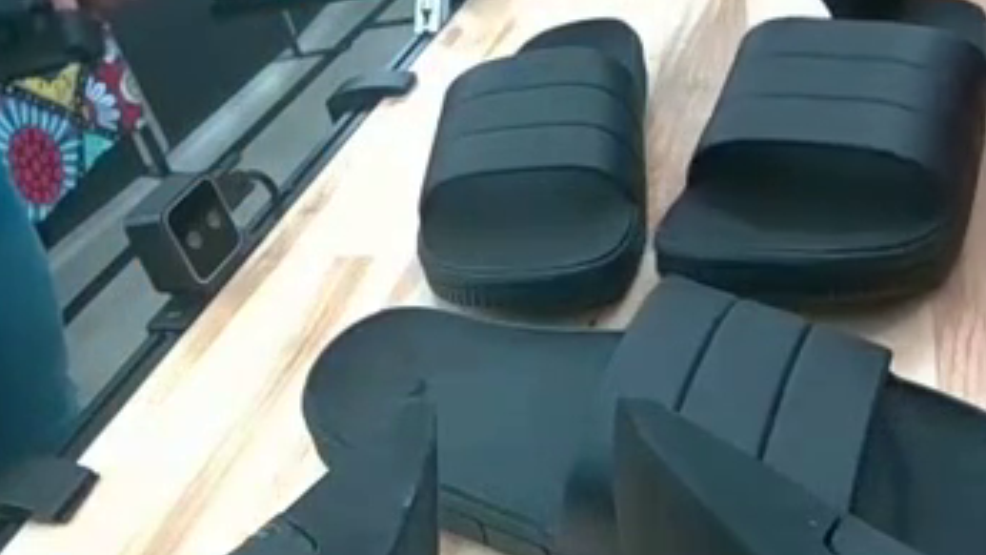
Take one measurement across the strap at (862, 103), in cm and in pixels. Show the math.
Actual span ≈ 9.7 cm
Opposite edges: (721, 99), (984, 108)
Apparent span = √((984 - 721)² + (108 - 99)²) = 263 px
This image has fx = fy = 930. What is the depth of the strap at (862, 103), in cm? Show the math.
Depth = focal length · actual span / apparent span = 930 · 9.7 / 263 = 34.3 cm
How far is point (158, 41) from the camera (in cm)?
260.0
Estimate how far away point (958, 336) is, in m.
0.310
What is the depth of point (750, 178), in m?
0.344
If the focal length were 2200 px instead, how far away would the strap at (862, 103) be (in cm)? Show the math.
Depth = focal length · actual span / apparent span = 2200 · 9.7 / 263 = 81.1 cm
